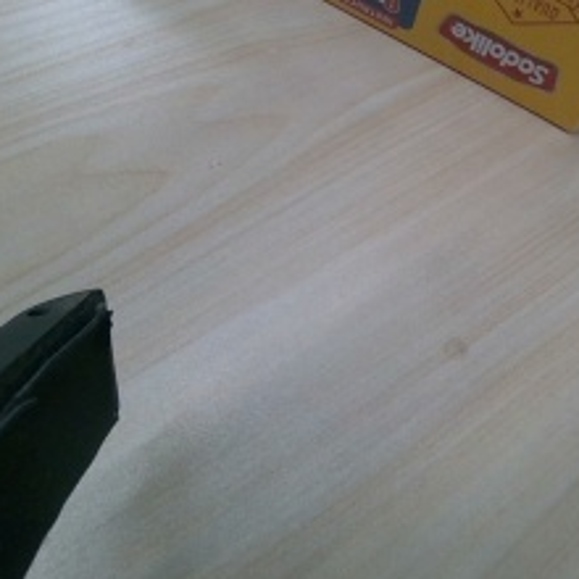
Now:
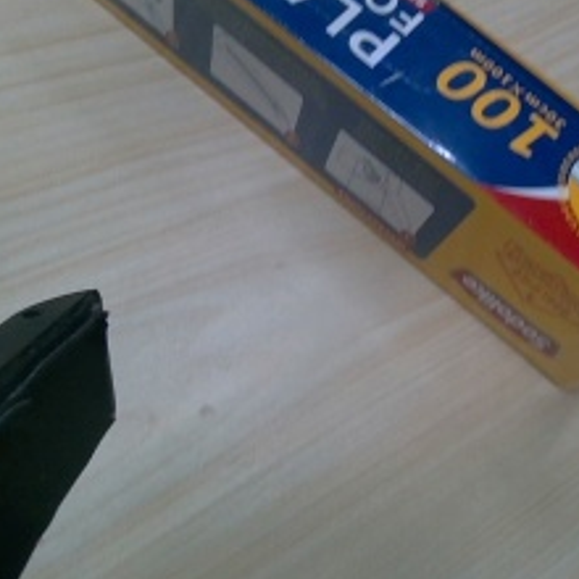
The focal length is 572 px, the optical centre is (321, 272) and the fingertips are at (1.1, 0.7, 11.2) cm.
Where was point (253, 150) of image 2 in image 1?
out of view
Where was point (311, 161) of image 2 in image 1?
out of view
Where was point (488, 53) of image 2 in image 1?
out of view
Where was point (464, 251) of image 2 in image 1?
out of view
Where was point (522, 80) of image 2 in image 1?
out of view
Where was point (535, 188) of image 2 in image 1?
out of view
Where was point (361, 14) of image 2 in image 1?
out of view
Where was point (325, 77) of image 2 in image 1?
out of view
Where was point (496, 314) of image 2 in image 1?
[490, 60]
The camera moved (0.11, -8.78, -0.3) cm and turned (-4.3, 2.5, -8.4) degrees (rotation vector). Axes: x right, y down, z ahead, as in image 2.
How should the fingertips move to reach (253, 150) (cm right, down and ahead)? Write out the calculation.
Same point in image 1: out of view, so can't triangulate
Estimated depth ≈ 19.8 cm
Right of the camera = (x − centre x) × depth ÷ focal length = (253 − 321) × 19.8 ÷ 572 = -2.4 cm
Down from the camera = (y − centre y) × depth ÷ focal length = (150 − 272) × 19.8 ÷ 572 = -4.2 cm
From the fingertips = (right, down, depth) − fingertips = (-2.4, -4.2, 19.8) − (1.1, 0.7, 11.2) = (-3.5, -4.9, 8.6) cm
Is that point where the fingertips would close? no
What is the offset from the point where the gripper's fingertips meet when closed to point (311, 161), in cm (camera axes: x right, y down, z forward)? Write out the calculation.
Same point in image 1: out of view, so can't triangulate
Estimated depth ≈ 19.1 cm
Right of the camera = (x − centre x) × depth ÷ focal length = (311 − 321) × 19.1 ÷ 572 = -0.3 cm
Down from the camera = (y − centre y) × depth ÷ focal length = (161 − 272) × 19.1 ÷ 572 = -3.7 cm
From the fingertips = (right, down, depth) − fingertips = (-0.3, -3.7, 19.1) − (1.1, 0.7, 11.2) = (-1.4, -4.4, 7.9) cm
Is that point where the fingertips would close? no
